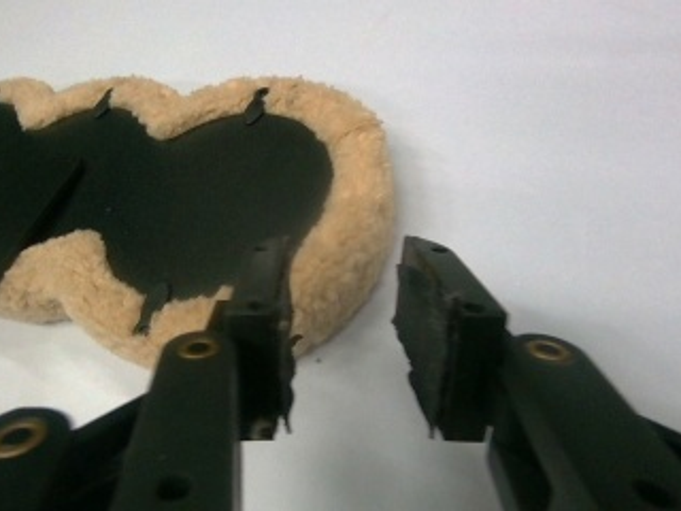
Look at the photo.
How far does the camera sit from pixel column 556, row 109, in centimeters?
About 20.2 centimeters from the camera.
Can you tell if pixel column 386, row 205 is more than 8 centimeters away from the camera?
yes
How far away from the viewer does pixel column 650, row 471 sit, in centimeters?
About 5.3 centimeters.
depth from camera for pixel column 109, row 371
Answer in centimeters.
16.5 centimeters.
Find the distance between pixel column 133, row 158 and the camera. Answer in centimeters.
Somewhere near 19.2 centimeters.
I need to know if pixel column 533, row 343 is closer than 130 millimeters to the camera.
yes
